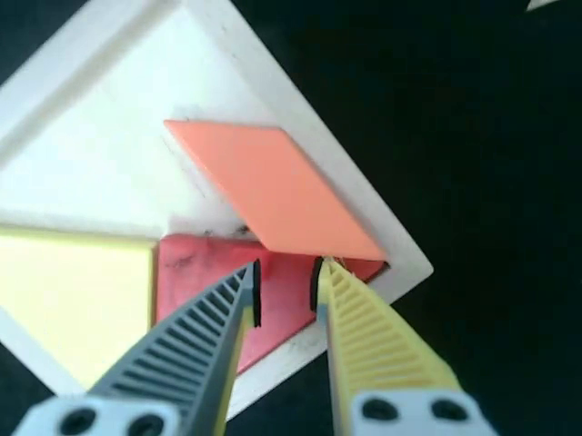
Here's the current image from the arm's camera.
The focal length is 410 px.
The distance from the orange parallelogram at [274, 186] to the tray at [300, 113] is 2 cm.
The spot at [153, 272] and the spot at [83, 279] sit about 2 cm from each other.
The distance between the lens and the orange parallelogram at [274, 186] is 12 cm.
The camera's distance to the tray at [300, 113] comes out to 12 cm.
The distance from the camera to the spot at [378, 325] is 10 cm.
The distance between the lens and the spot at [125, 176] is 13 cm.
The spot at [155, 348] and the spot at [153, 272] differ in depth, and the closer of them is the spot at [155, 348].
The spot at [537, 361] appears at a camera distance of 13 cm.
